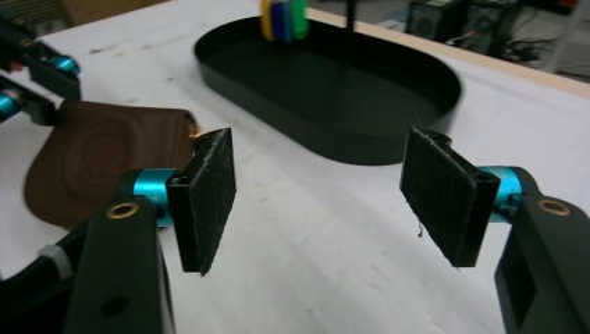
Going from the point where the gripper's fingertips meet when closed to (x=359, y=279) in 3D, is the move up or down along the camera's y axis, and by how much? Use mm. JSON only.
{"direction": "down", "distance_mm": 54}

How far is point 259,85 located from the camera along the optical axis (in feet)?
1.059

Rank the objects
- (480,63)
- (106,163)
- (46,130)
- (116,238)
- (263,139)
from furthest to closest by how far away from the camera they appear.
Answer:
(480,63) → (46,130) → (263,139) → (106,163) → (116,238)

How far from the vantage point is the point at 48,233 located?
200 mm

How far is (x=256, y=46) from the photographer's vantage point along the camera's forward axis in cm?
39.5

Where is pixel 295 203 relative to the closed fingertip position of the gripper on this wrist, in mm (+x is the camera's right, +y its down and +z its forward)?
(-8, 18, 91)

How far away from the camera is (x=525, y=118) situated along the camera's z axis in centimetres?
25.4

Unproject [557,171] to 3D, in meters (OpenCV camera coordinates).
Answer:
(0.183, 0.004, 0.209)

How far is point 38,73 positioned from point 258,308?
217 mm

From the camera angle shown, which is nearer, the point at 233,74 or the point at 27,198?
the point at 27,198

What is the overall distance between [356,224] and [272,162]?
8.3 centimetres

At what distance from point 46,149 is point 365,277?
21.3 centimetres

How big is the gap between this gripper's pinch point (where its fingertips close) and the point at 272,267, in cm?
8.1

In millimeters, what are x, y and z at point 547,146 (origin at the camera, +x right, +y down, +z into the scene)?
(192, -15, 227)

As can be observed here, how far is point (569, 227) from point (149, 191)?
0.096 metres

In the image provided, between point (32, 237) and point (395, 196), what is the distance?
243 millimetres

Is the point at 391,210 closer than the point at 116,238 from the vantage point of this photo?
No

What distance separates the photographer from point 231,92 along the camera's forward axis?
28.8 cm

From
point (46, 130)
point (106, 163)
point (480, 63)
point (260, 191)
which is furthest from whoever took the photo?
point (480, 63)

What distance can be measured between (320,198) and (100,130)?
149mm

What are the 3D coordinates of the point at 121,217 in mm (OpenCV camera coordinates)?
(-37, 11, 65)

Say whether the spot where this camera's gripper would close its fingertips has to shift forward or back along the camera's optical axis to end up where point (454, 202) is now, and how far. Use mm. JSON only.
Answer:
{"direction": "back", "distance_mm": 33}

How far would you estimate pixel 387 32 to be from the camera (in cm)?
44.1

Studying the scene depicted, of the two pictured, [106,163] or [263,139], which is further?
[263,139]

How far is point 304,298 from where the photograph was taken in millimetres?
158

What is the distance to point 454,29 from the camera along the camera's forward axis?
1.397m

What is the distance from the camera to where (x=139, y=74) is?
14.29 inches
